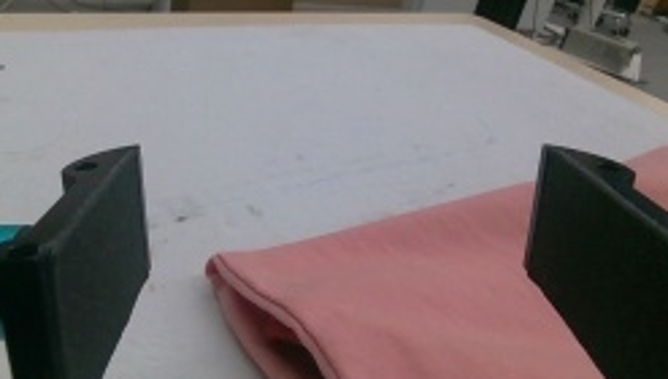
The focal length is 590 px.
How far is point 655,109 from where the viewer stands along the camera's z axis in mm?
551

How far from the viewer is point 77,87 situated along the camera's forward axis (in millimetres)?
308

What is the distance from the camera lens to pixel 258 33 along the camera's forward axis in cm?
44.6

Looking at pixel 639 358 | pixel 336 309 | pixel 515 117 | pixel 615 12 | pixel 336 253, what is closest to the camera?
pixel 639 358

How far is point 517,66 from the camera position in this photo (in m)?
0.524

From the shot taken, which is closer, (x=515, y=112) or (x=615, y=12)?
(x=515, y=112)

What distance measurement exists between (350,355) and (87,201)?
105 mm

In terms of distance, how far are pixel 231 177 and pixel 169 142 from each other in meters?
0.040

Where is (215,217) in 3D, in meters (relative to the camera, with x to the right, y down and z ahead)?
(-0.050, 0.012, 0.241)

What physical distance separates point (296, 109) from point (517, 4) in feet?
4.011

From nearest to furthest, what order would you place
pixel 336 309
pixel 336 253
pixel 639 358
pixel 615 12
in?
pixel 639 358, pixel 336 309, pixel 336 253, pixel 615 12

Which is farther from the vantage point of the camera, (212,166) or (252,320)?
(212,166)

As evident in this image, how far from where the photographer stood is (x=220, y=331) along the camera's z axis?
0.627 feet

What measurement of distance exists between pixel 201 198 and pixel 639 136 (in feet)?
1.110

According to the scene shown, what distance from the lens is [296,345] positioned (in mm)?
185

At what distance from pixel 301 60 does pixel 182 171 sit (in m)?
0.181

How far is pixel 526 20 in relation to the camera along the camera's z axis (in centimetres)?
249.6

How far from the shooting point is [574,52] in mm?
3064

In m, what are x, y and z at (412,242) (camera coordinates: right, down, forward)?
(0.031, 0.021, 0.241)

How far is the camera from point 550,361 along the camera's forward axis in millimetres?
200

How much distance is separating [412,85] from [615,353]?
35.1cm

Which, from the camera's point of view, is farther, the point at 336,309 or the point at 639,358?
the point at 336,309

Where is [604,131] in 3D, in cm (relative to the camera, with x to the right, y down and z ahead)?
(19.2, -4.2, 43.5)
